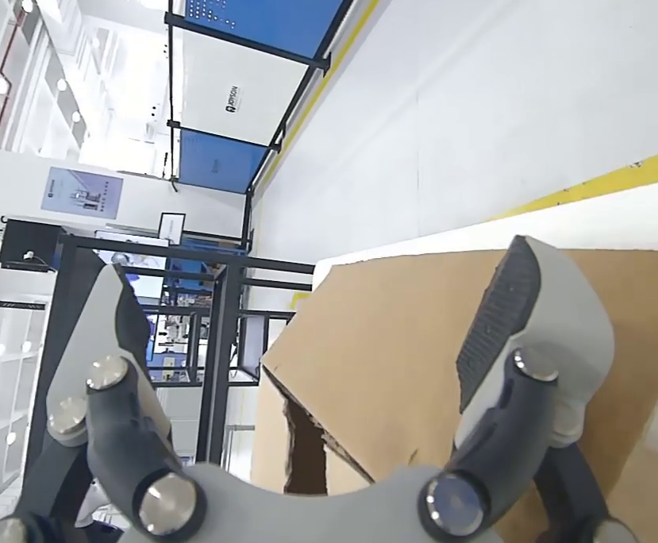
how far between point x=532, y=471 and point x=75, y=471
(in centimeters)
In the real scene, point x=532, y=471 and point x=75, y=471 are separated by 8.4 cm, point to point.
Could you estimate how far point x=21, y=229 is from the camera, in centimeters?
Along the camera's viewing axis, point x=21, y=229 is 385.0 cm out.
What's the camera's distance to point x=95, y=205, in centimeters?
From where the picture was taken, point x=95, y=205 is about 390.5 cm away.
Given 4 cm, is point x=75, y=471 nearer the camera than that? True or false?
false
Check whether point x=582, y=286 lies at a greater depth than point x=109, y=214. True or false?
false
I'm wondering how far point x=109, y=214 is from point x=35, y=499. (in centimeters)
The distance separating point x=35, y=499 and point x=109, y=214 is roughly 450.5 cm.
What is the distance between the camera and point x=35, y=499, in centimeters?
The distance between the lens and point x=35, y=499 is 7.2 cm.
